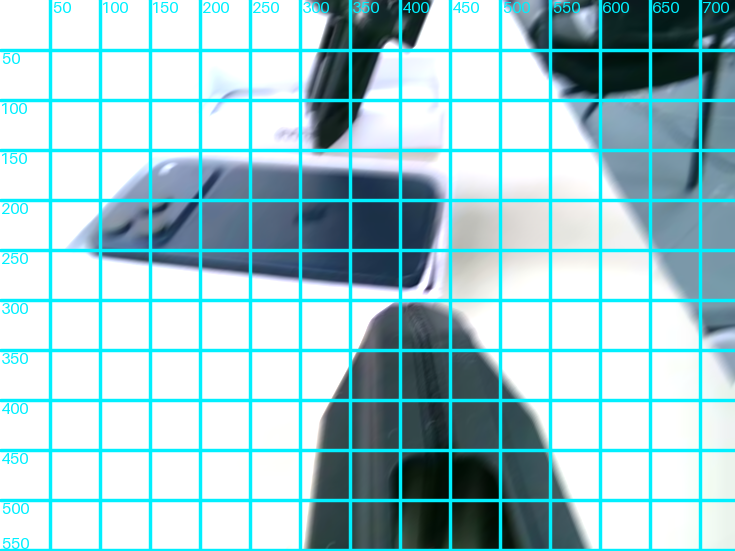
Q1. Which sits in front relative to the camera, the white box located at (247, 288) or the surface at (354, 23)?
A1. the white box located at (247, 288)

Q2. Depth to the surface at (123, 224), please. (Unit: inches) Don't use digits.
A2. eight inches

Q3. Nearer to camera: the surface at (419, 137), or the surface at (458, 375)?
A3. the surface at (458, 375)

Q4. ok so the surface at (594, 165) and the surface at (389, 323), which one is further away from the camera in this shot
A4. the surface at (594, 165)

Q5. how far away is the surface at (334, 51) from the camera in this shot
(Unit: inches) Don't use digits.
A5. nine inches

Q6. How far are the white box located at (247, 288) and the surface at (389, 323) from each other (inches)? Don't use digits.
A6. five inches

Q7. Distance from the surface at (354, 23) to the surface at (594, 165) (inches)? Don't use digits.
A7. six inches

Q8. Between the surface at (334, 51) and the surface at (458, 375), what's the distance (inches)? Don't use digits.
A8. eight inches

